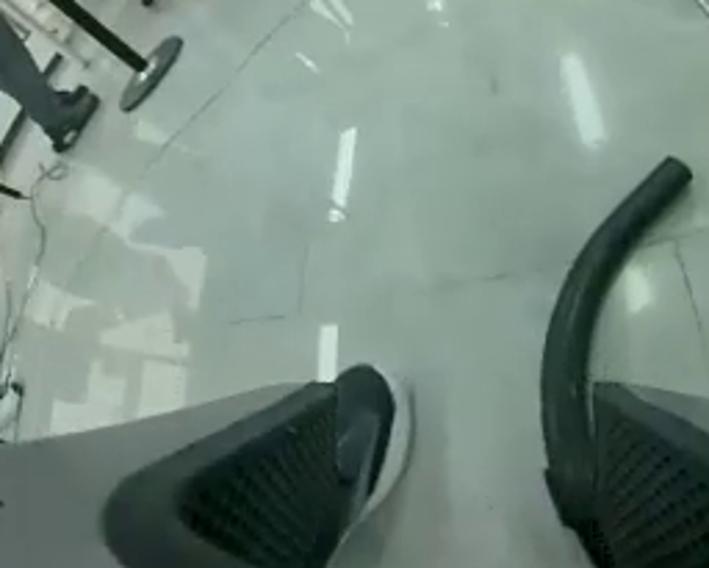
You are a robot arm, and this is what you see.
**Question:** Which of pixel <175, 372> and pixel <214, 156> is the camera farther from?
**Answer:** pixel <214, 156>

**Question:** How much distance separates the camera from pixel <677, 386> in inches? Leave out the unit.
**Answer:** 10.5

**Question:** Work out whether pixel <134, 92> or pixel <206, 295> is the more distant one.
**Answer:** pixel <134, 92>

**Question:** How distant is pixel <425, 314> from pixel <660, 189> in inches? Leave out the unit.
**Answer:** 9.9

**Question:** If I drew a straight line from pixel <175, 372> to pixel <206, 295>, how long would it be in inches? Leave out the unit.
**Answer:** 4.7

